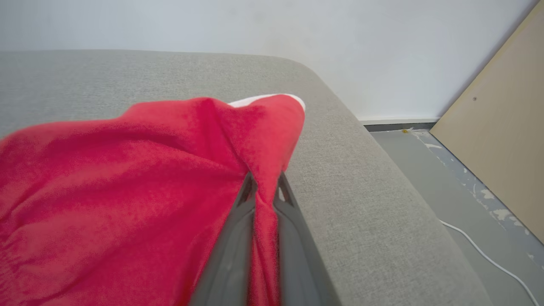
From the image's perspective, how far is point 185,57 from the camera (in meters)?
0.315

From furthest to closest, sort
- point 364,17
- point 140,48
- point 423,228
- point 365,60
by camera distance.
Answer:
point 365,60 > point 364,17 > point 140,48 > point 423,228

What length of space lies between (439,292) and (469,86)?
0.991 m

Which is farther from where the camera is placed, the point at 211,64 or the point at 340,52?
the point at 340,52

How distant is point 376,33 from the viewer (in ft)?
1.802

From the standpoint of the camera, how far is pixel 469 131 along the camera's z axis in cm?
77.6

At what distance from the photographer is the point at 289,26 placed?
49.1 centimetres

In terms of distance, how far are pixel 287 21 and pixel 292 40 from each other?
46 millimetres

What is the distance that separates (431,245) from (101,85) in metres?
0.360

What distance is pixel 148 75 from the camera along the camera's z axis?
9.97 inches

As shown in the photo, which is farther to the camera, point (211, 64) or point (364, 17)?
point (364, 17)

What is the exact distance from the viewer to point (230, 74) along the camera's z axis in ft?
0.985

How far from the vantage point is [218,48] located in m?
0.484

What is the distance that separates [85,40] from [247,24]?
341mm

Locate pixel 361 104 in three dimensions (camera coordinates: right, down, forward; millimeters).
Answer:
(307, -223, 714)

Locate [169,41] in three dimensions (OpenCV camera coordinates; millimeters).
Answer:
(-229, -282, 449)

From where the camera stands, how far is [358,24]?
0.521 meters

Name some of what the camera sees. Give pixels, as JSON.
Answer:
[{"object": "red shorts", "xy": [127, 178]}]
